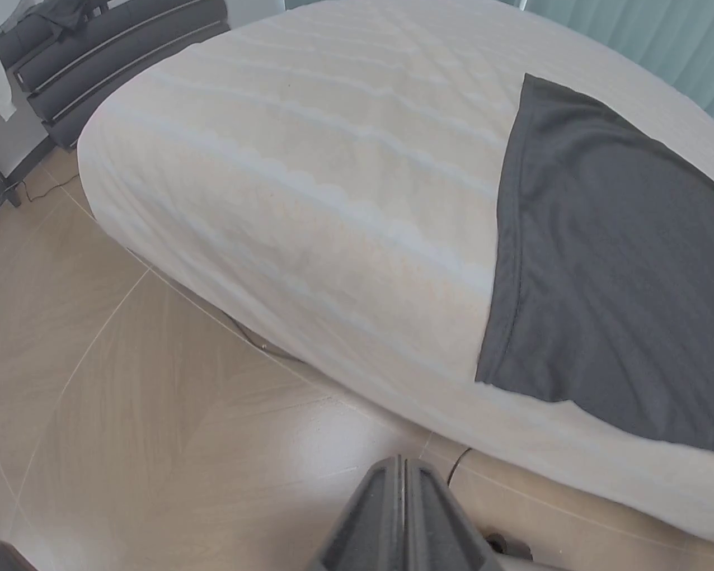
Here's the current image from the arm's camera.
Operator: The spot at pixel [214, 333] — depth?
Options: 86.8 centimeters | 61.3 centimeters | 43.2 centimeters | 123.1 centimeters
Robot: 61.3 centimeters
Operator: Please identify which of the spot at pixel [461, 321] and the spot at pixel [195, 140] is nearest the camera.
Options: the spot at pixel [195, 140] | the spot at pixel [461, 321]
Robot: the spot at pixel [461, 321]
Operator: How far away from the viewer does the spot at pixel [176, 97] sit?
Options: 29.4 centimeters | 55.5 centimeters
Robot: 29.4 centimeters
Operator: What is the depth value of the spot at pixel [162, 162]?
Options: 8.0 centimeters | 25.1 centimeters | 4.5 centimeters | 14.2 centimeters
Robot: 25.1 centimeters
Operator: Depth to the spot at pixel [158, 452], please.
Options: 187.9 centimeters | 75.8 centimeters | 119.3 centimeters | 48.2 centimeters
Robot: 48.2 centimeters
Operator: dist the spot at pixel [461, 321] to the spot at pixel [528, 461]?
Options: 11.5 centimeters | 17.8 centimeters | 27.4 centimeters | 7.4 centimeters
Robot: 17.8 centimeters
